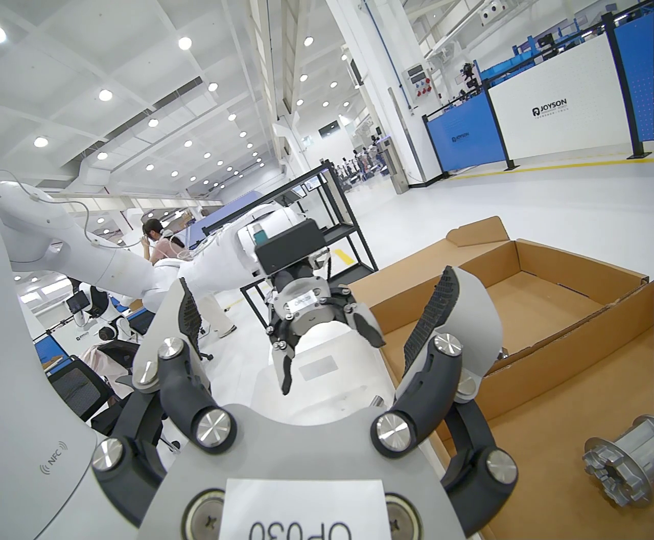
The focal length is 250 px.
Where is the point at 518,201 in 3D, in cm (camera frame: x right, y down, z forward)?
(194.5, -59.7, 225.2)

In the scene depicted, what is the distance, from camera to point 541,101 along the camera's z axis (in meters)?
2.434

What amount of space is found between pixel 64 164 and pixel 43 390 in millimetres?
6032

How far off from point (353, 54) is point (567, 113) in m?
3.032

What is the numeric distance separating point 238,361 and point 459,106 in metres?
4.295

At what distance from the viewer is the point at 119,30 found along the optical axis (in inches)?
107.64

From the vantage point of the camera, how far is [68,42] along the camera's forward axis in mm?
2517

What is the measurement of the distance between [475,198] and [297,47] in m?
3.805

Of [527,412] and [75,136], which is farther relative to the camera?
[75,136]

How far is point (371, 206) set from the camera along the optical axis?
490.7cm

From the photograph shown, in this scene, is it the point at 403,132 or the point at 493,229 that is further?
the point at 403,132

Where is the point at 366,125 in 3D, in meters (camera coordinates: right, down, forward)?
(1.156, -3.122, 5.480)

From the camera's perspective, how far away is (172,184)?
5.923 meters

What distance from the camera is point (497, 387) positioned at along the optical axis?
10.13 inches

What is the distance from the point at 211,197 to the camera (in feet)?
19.677

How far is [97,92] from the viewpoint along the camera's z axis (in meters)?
3.374

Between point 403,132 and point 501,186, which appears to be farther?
point 403,132

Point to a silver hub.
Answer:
(617,471)
